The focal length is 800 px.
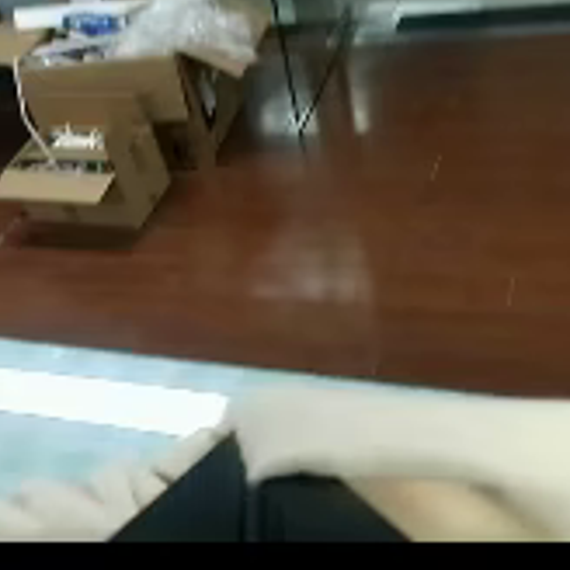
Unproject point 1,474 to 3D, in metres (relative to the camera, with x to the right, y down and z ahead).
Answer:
(-0.296, 0.198, 0.818)

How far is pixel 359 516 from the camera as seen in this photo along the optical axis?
0.14 m

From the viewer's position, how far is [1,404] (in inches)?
35.20

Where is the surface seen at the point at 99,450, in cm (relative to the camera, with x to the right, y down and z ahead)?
(-19.4, 17.2, 82.1)

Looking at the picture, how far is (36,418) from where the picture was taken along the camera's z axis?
868 mm

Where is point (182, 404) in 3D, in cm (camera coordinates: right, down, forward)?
(-10.9, 12.8, 84.3)

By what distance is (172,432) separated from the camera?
2.690 ft

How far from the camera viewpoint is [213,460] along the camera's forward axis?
169 millimetres

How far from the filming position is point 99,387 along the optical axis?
886mm

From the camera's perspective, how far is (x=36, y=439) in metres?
0.84

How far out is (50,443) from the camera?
0.84 m

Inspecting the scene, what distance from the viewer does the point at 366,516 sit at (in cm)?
14.1
